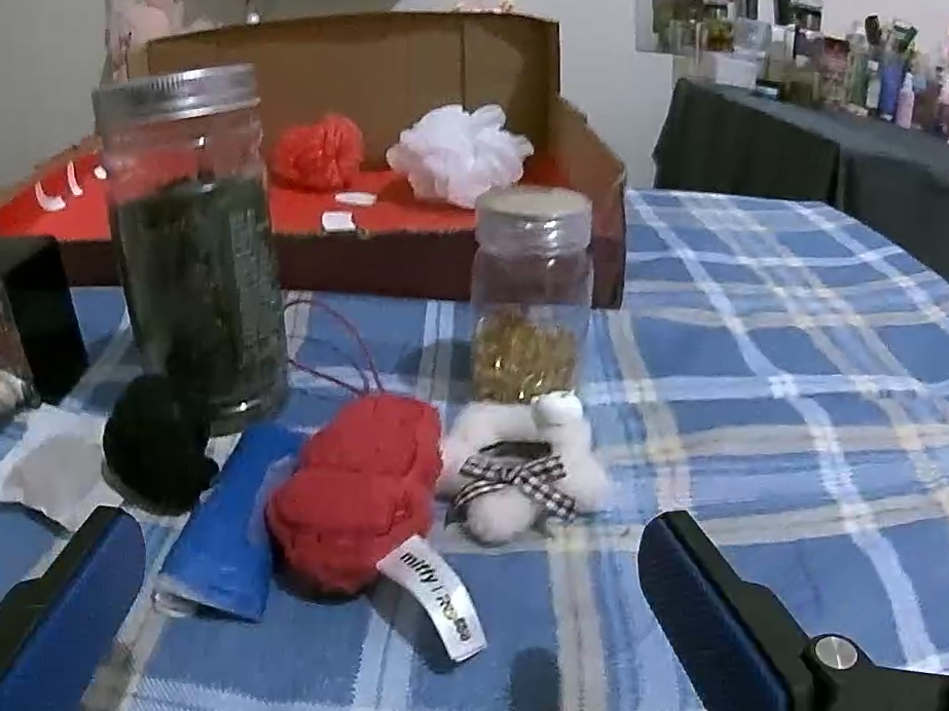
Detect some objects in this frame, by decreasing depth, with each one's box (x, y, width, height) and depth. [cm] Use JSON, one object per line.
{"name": "red yarn ball", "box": [271, 114, 93, 78], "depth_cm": 47.7}
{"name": "small jar with lid", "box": [472, 186, 121, 216], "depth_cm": 20.8}
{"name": "black pom-pom", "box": [103, 375, 116, 139], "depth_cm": 18.8}
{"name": "small jar with lid", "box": [94, 66, 194, 368], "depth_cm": 18.8}
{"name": "red plush toy", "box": [266, 392, 176, 204], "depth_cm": 16.4}

